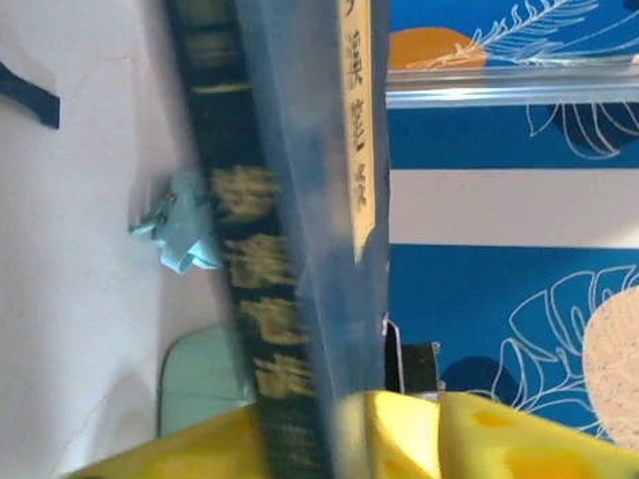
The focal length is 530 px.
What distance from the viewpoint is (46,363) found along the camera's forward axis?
0.390 m

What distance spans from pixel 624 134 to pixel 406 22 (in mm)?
347

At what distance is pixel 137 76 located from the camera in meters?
0.486

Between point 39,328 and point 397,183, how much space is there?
1.714ft

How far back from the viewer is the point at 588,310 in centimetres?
68.0

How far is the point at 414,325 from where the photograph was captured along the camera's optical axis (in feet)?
2.408

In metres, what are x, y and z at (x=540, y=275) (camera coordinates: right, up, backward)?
(0.302, -0.049, -0.705)

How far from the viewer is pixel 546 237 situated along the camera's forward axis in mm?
713

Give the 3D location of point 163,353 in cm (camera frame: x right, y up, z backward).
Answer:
(-15.2, -11.2, -53.7)

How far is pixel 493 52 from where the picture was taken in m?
0.699

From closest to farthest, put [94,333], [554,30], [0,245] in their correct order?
[0,245] < [94,333] < [554,30]

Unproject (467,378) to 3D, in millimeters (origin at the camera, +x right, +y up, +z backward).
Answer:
(199, -185, -704)

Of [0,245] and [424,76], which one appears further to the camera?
[424,76]

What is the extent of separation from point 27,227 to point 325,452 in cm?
36.3

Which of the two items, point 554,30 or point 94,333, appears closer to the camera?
point 94,333

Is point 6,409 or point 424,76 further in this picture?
point 424,76

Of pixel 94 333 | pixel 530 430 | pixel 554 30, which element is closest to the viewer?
pixel 530 430

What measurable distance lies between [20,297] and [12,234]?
1.64 inches

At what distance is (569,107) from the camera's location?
2.415ft

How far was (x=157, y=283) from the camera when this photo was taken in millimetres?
524

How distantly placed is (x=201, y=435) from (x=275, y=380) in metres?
0.018

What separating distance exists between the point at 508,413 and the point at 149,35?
512mm

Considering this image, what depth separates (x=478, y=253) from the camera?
73.3 cm
